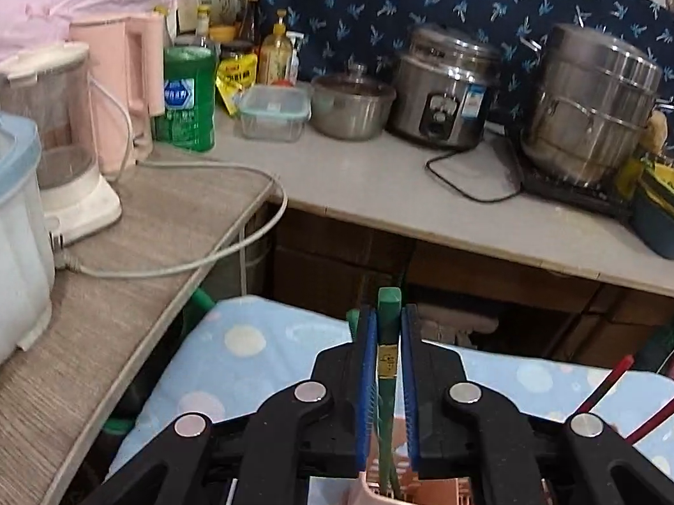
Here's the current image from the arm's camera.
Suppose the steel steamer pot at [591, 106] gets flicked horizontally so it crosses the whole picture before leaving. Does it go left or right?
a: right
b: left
b
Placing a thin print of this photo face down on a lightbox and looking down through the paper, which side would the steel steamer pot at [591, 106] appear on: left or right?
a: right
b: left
b
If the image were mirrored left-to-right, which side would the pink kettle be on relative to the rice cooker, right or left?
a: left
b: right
b
